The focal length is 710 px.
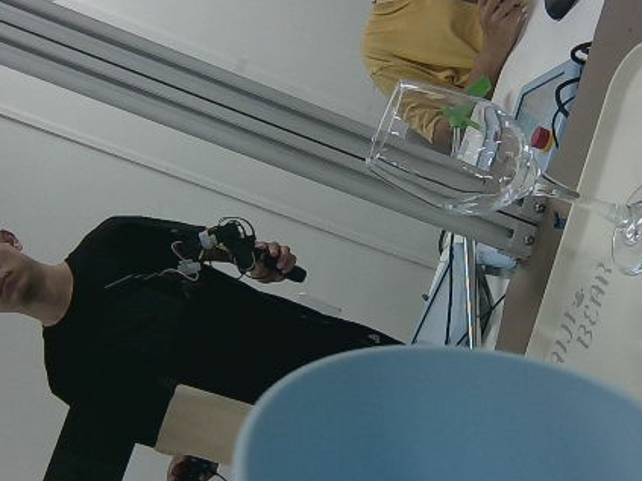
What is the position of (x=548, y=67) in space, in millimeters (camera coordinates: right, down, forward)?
(366, -279, 1113)

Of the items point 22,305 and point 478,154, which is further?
point 22,305

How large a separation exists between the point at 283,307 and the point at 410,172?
1292mm

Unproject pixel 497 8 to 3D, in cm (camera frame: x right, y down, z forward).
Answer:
(33.5, -44.3, 132.5)

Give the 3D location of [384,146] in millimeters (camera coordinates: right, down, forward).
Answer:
(40, -59, 440)

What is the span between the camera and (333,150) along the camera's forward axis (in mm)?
629

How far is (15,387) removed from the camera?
2421mm

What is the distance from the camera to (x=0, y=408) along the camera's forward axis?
2412mm

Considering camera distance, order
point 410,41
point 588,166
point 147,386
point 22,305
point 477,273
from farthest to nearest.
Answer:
1. point 22,305
2. point 410,41
3. point 147,386
4. point 477,273
5. point 588,166

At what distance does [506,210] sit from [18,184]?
7.054ft

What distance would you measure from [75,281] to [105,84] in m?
1.191

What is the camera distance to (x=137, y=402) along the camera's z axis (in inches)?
47.44

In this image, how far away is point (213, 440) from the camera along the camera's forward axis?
3.990 ft

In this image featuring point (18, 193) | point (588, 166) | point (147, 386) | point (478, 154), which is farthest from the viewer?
point (18, 193)

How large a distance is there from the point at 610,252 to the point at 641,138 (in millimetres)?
92

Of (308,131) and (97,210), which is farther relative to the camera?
(97,210)

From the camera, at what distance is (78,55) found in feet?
1.985

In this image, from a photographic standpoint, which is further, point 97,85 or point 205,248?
point 205,248

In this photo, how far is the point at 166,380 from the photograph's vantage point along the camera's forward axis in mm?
1243

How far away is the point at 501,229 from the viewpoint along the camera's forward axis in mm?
646

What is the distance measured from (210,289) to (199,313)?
0.278ft

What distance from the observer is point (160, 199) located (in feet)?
8.197

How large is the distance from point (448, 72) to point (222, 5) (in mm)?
1293
